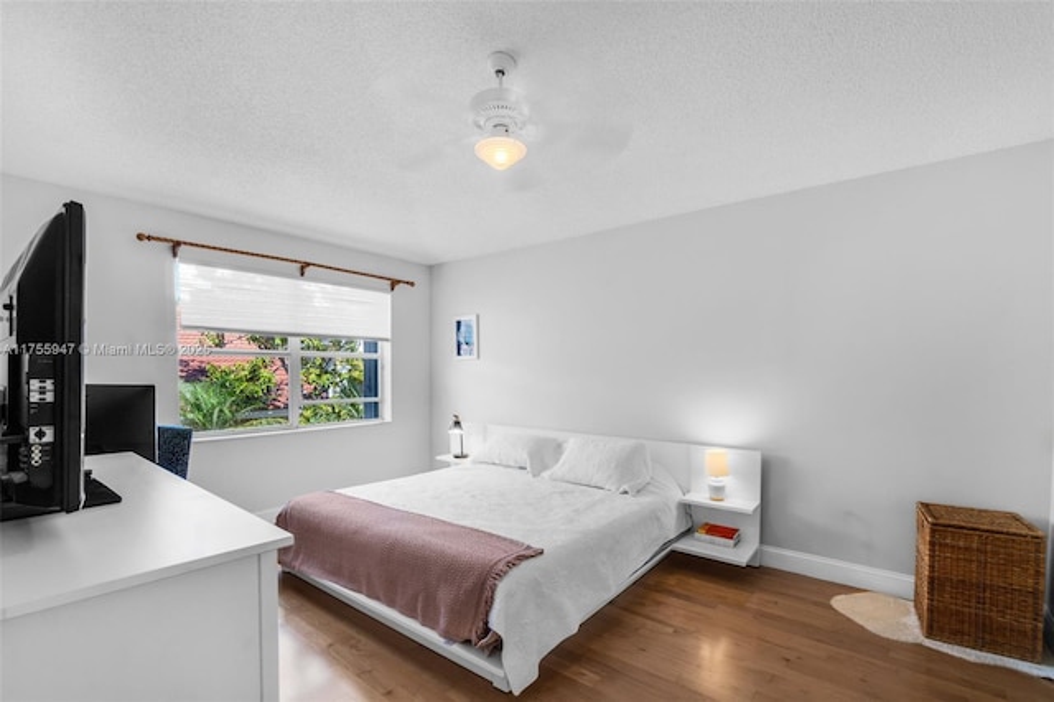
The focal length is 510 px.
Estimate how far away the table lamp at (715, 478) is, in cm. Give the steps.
Endpoints: (715, 448), (719, 501)
Real size ≈ 35.0 cm
Size in the image = √((719 − 715)² + (501 − 448)²) = 53 px
Distance from the camera = focal length × real size / size in the image = 510 × 35.0 / 53 = 336.8 cm
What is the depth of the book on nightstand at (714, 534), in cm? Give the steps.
Endpoints: (695, 529), (740, 538)
Real size ≈ 29.7 cm
Size in the image = √((740 − 695)² + (538 − 529)²) = 46 px
Distance from the camera = focal length × real size / size in the image = 510 × 29.7 / 46 = 329.3 cm
